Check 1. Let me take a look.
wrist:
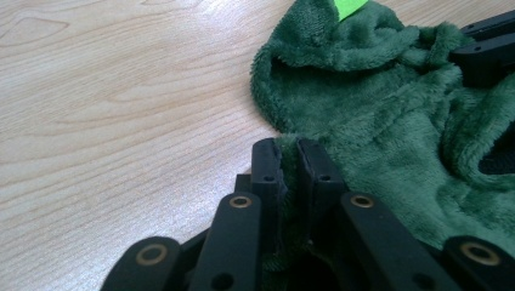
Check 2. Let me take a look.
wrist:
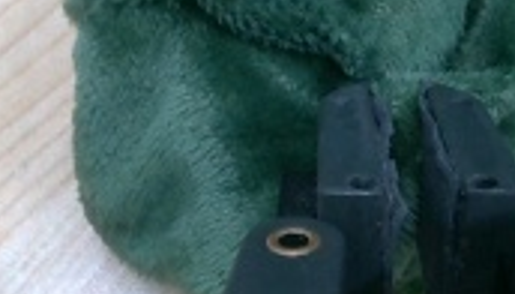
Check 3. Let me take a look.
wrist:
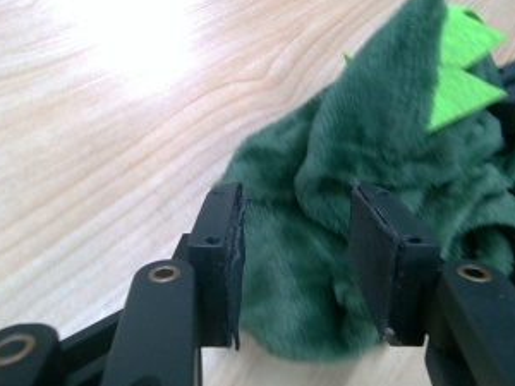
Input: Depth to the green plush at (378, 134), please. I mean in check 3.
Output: 136 mm.
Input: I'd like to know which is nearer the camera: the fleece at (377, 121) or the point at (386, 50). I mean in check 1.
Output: The fleece at (377, 121).
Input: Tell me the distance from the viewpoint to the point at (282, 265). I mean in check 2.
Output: 67 mm.
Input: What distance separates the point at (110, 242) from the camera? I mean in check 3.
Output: 175 mm.
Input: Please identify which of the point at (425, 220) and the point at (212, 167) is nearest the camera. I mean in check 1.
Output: The point at (425, 220).
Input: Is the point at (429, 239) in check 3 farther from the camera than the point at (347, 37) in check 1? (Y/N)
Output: N.
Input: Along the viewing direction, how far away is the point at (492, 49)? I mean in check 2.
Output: 103 mm.
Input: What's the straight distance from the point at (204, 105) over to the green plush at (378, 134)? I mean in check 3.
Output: 121 mm.
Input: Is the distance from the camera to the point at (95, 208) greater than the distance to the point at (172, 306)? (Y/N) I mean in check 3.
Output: Y.
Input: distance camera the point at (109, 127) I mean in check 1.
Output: 111 mm.
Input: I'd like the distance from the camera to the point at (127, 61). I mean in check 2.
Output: 101 mm.
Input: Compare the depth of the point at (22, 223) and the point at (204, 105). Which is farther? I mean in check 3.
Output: The point at (204, 105).
